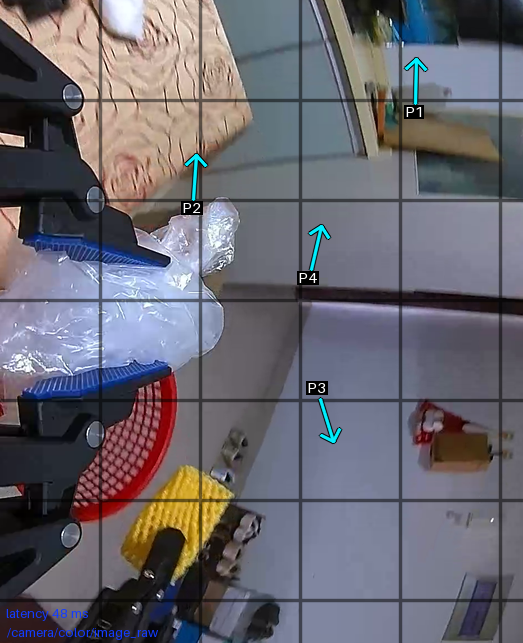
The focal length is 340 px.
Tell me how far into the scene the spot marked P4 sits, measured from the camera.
The camera is 90.7 cm from the spot marked P4.

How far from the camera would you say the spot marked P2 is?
Approximately 35.2 cm.

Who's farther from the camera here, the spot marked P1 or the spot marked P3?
The spot marked P3, by depth.

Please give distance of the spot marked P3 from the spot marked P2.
The distance is about 179.4 cm.

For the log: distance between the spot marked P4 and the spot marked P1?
roughly 94.3 cm

